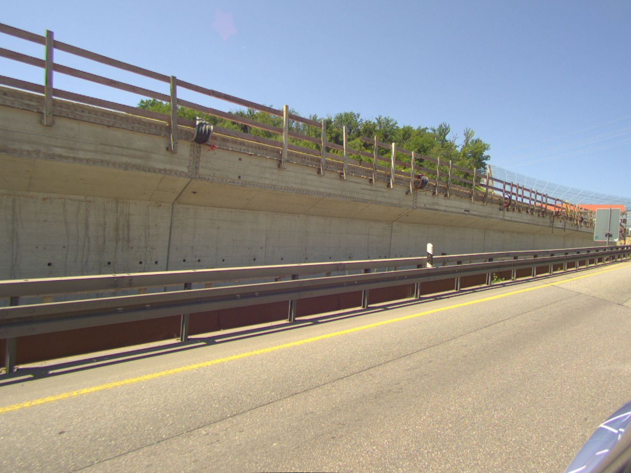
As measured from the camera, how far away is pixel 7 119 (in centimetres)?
682

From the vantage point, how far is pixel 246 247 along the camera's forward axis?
11.8m

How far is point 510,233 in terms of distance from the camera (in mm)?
27208

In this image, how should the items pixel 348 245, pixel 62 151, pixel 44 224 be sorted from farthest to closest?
pixel 348 245 > pixel 44 224 > pixel 62 151

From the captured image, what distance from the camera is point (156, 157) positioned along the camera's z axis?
8.75 m

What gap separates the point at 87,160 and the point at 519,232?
1113 inches

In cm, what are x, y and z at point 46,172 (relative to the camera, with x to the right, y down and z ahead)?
(-540, -123, 760)

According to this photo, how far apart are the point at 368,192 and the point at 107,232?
8707mm

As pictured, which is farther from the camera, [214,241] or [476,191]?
[476,191]

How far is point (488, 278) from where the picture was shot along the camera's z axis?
12432mm

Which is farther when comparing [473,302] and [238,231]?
[238,231]

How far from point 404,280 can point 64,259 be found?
7.51 m

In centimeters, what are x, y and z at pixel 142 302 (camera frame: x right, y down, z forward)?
(-435, 160, 966)

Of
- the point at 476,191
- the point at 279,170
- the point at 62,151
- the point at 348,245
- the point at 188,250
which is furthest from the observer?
the point at 476,191

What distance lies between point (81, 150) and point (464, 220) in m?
18.4

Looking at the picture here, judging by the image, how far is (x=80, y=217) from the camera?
8.65m

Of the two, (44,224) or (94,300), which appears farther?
(94,300)

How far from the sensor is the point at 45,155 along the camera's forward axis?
7279 mm

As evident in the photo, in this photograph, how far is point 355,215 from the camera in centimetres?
1514

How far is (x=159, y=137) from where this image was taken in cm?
880

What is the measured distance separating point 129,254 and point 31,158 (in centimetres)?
303

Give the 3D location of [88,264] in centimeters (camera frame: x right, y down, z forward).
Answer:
(-523, 62, 882)

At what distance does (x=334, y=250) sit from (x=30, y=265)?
30.9ft
